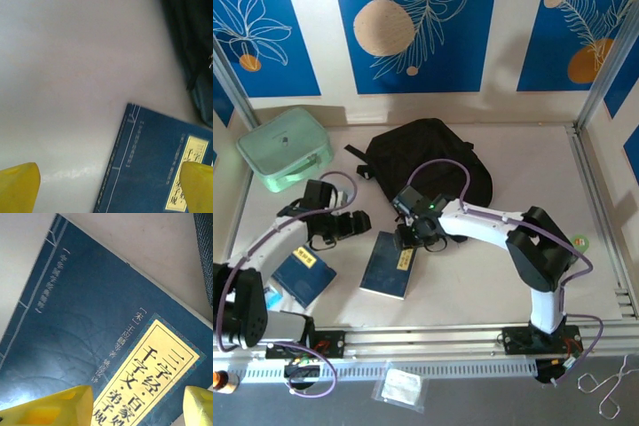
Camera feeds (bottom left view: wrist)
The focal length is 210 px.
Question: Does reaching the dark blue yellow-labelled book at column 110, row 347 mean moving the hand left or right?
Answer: Left.

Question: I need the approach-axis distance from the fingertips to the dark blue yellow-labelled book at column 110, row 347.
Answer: 0.039 meters.

